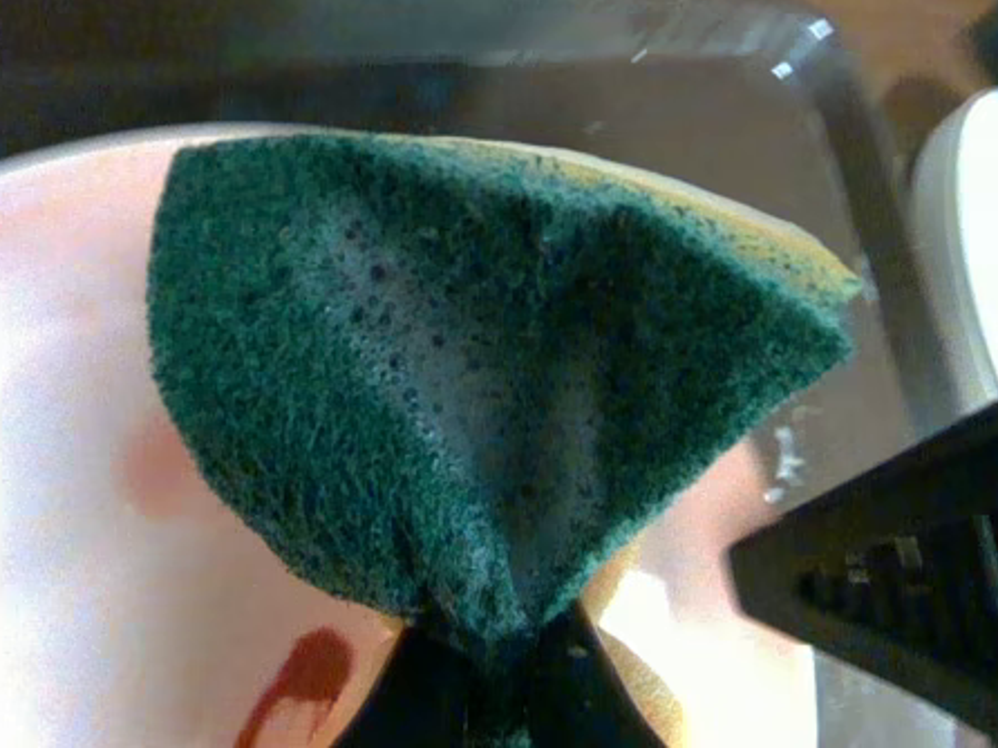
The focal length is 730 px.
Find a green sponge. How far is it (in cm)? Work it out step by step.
Position in the image: (482, 330)
Endpoints: (149, 288), (707, 460)
Size in pixels = sqrt((707 - 149)**2 + (460 - 288)**2) = 584 px
True size ~ 6.4 cm
Depth = focal length * true size / size in pixels = 730 * 6.4 / 584 = 8.0 cm
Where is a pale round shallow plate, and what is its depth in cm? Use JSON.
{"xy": [43, 603], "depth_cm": 10.3}
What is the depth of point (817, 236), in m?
0.250
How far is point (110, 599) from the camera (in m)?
0.108
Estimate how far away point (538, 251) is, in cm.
7.9
